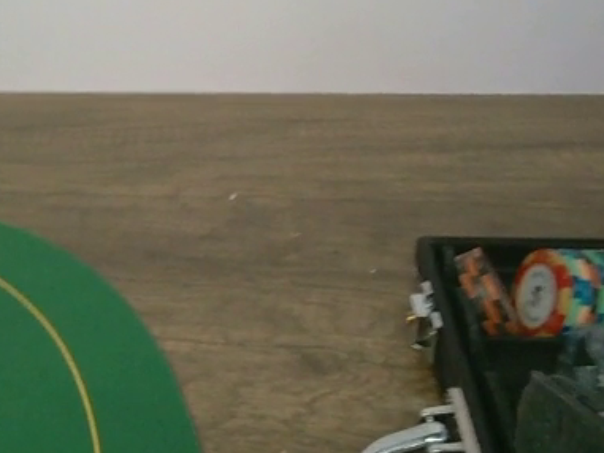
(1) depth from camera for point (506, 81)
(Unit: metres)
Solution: 0.521 metres
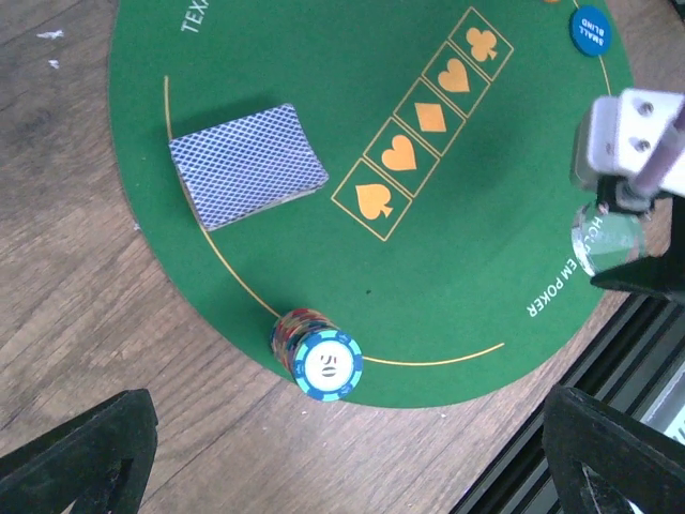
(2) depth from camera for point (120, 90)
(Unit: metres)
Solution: 0.284 metres
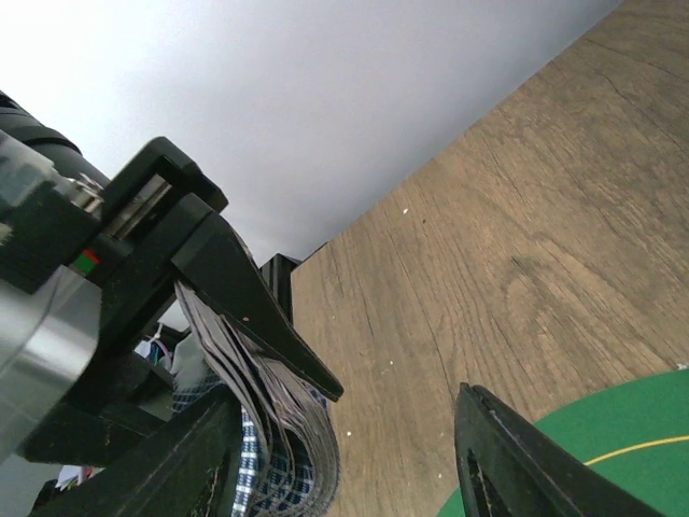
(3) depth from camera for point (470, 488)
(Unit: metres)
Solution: 0.087 metres
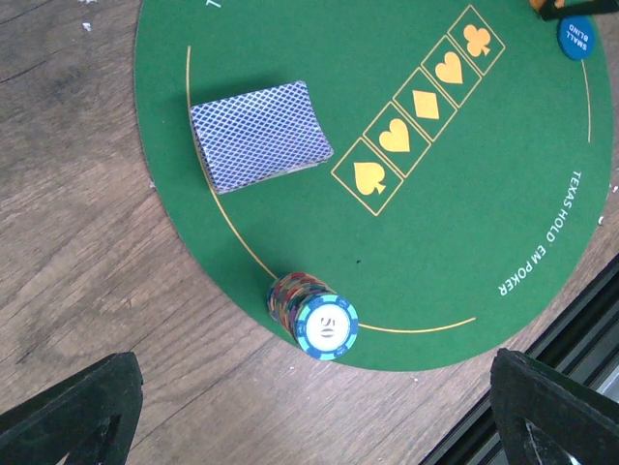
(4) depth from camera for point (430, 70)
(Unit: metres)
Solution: 0.348 metres
